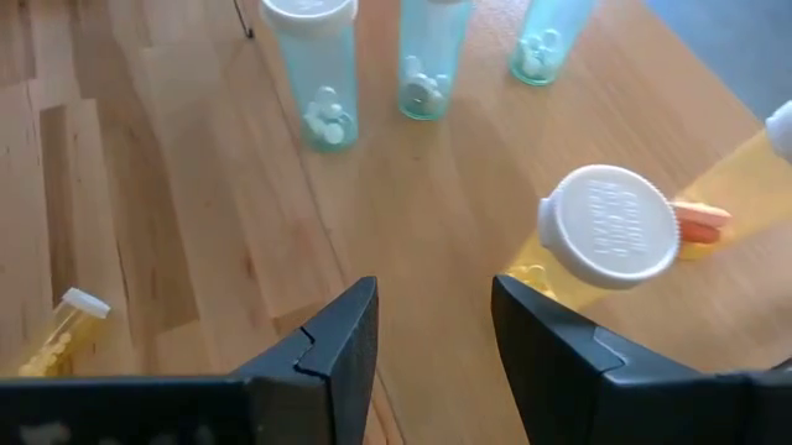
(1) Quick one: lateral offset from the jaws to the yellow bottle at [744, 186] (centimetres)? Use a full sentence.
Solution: The left-right offset of the yellow bottle at [744, 186] with respect to the end effector is 8.8 centimetres right.
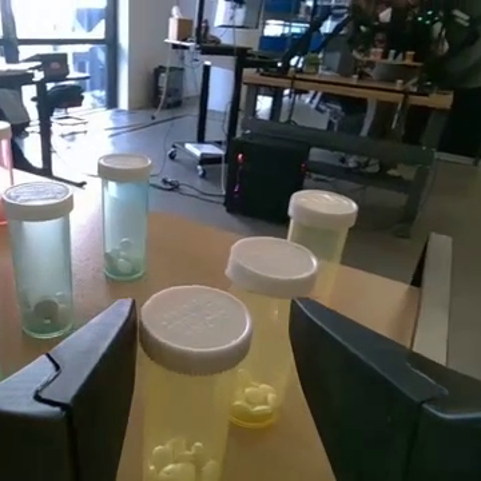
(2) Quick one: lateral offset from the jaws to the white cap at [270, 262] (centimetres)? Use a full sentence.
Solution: The left-right offset of the white cap at [270, 262] with respect to the end effector is 1.7 centimetres right.
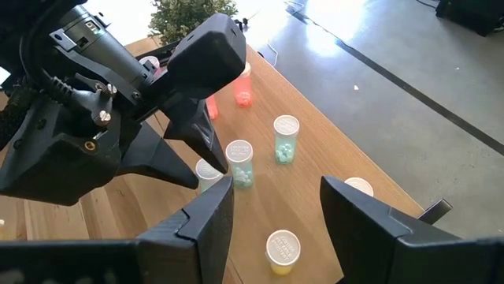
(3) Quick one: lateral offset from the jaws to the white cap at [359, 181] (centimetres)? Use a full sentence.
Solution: The left-right offset of the white cap at [359, 181] with respect to the end effector is 8.0 centimetres right.
